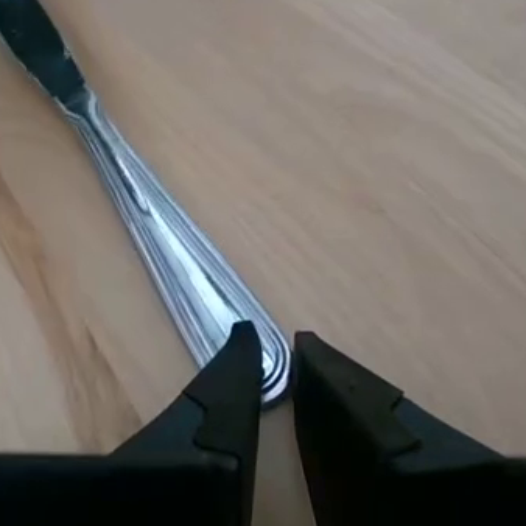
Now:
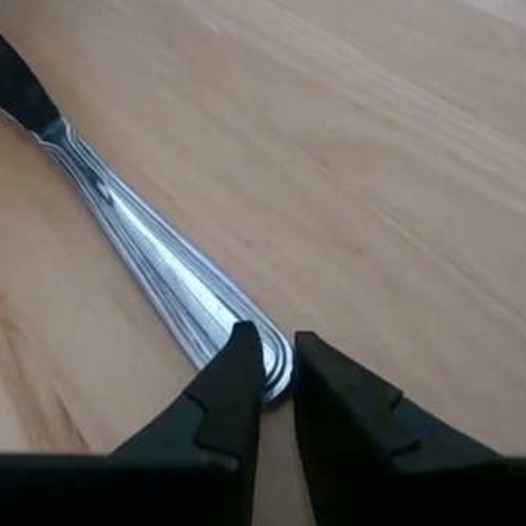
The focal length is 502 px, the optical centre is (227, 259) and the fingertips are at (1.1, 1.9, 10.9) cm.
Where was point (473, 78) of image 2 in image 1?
[507, 51]
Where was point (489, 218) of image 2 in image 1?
[508, 190]
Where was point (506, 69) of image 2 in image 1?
out of view
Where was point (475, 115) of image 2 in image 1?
[504, 88]
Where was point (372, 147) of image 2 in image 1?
[396, 110]
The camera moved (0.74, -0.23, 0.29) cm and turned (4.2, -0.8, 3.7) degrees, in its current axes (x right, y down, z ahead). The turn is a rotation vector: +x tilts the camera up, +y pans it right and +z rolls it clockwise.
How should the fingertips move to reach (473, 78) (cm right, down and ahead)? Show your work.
Match in image 1: (507, 51)
Lens distortion: small
Without the rotation = (507, 51) rotated by (-4.2, 0.8, -3.7) degrees = (496, 74)
Disparity in x = 496 - 473 = 23 px
Pixels from centre = 496 - 227 = 269 px
Depth = (focal length * move right - pixels from centre * move ahead) / disparity = (502 * 0.74 - 269 * 0.29) / 23 = (371.48 - 78.01) / 23 = 293.47 / 23 = 12.8 cm
Right of the camera = (x - centre x) * depth / focal length = (473 - 227) * 12.8 / 502 = 6.3 cm
Down from the camera = (y - centre y) * depth / focal length = (78 - 259) * 12.8 / 502 = -4.6 cm
From the fingertips = (right, down, depth) - fingertips = (6.3, -4.6, 12.8) - (1.1, 1.9, 10.9) = (5.2, -6.5, 1.9) cm
If I closed now, would that point be between the fingertips? no
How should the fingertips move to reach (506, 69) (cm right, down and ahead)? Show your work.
Match in image 1: out of view, so can't triangulate
Depth ≈ 13.7 cm
Right of the camera = (x - centre x) * depth / focal length = (506 - 227) * 13.7 / 502 = 7.6 cm
Down from the camera = (y - centre y) * depth / focal length = (69 - 259) * 13.7 / 502 = -5.2 cm
From the fingertips = (right, down, depth) - fingertips = (7.6, -5.2, 13.7) - (1.1, 1.9, 10.9) = (6.5, -7.1, 2.8) cm
If I closed now, would that point be between the fingertips? no
